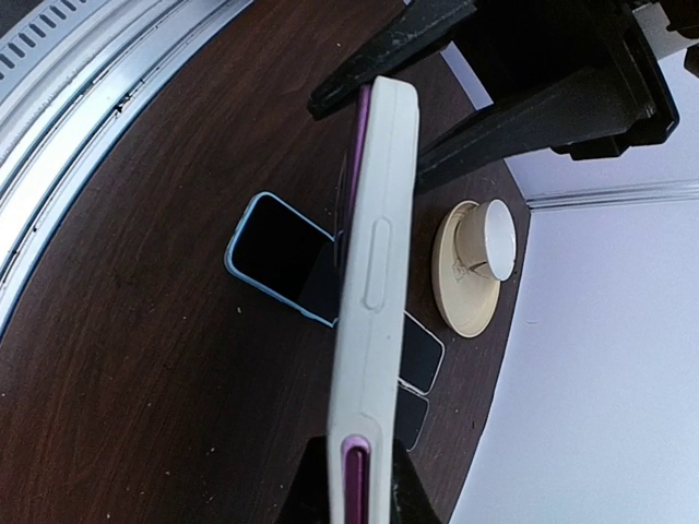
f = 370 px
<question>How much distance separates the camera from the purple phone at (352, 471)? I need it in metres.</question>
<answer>0.056</answer>
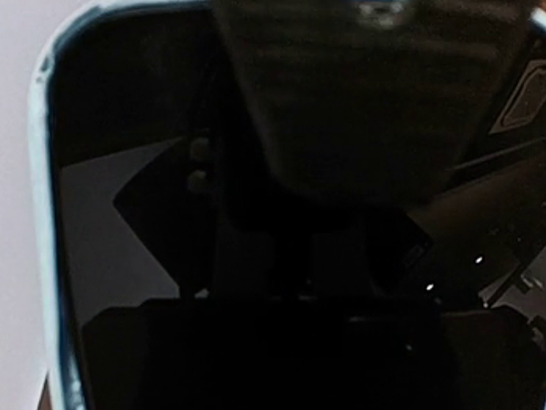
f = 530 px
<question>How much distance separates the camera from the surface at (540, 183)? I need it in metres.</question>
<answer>0.064</answer>
